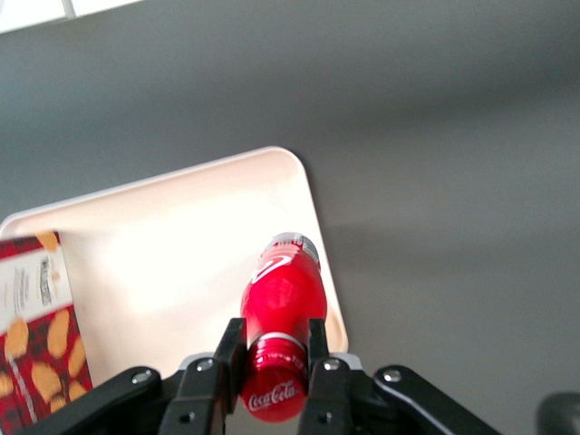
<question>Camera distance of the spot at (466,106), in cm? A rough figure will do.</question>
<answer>About 38 cm.</answer>
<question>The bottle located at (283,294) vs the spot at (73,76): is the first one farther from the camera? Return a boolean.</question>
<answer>false</answer>
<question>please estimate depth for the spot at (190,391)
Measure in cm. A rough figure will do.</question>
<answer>About 10 cm from the camera.</answer>
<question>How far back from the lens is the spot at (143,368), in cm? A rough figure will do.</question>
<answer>The spot at (143,368) sits about 11 cm away.</answer>
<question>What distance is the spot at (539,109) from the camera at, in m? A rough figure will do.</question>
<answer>Approximately 0.38 m.</answer>
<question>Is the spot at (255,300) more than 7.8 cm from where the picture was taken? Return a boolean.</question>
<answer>true</answer>
